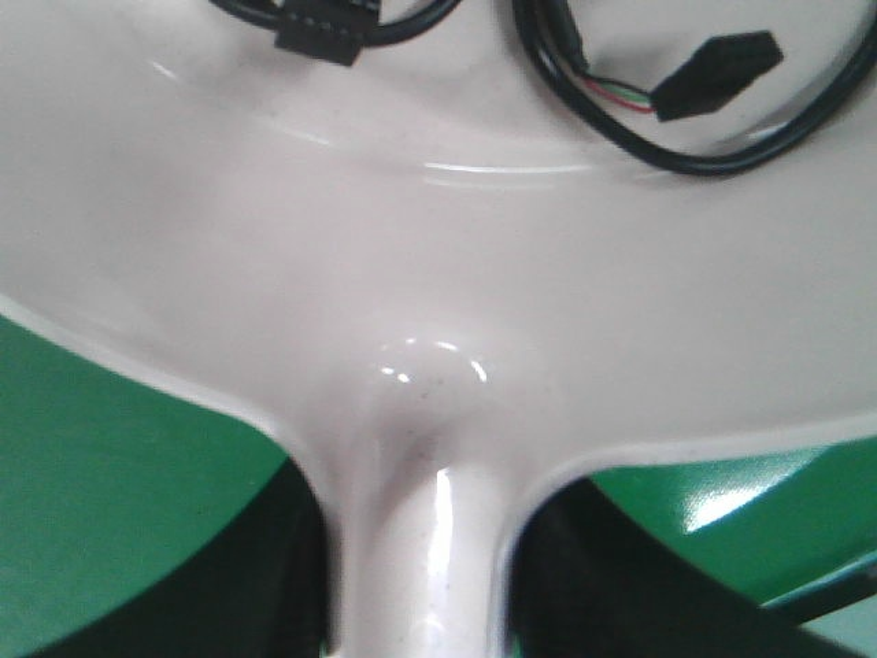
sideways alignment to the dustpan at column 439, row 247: Right: 5 mm.
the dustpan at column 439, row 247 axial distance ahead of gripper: 28 mm.
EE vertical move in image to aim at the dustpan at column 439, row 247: Up.
